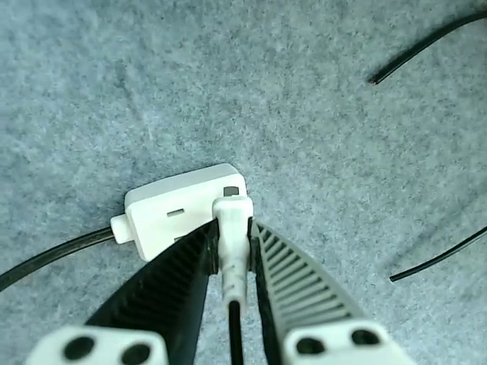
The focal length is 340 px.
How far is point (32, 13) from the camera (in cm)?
11.7
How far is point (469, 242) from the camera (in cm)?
20.6
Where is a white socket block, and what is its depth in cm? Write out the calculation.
Location: (170, 207)
Endpoints: (116, 241), (230, 165)
Apparent span = √((230 - 116)² + (241 - 165)²) = 137 px
Actual span ≈ 5.9 cm
Distance from the camera = focal length × actual span / apparent span = 340 × 5.9 / 137 = 14.6 cm
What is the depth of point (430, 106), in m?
0.18
